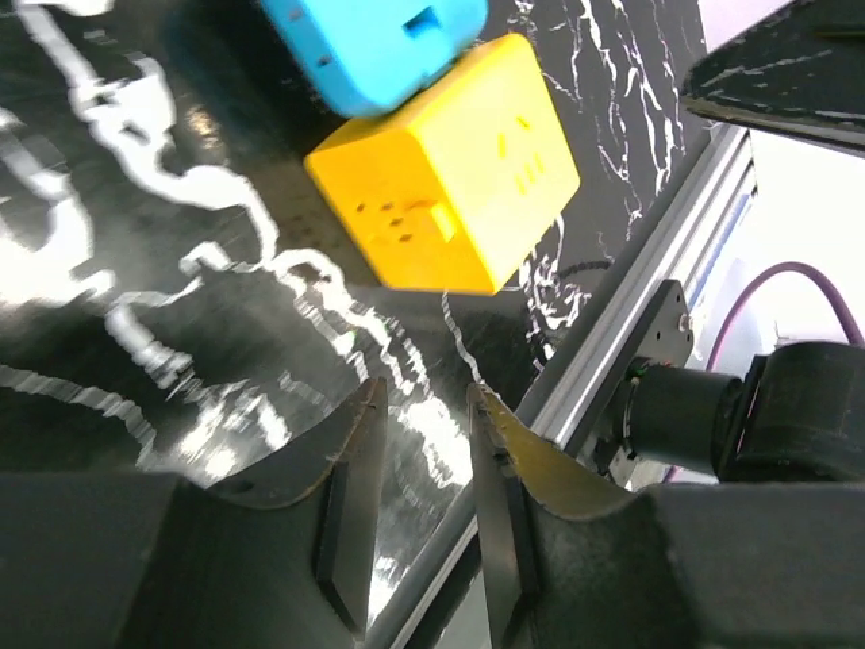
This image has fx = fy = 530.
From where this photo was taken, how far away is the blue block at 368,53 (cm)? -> 14.1cm.
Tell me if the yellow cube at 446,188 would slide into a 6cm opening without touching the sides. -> Nope.
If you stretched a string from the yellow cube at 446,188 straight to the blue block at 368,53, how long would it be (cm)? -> 4.1cm.
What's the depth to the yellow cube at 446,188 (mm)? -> 147mm.
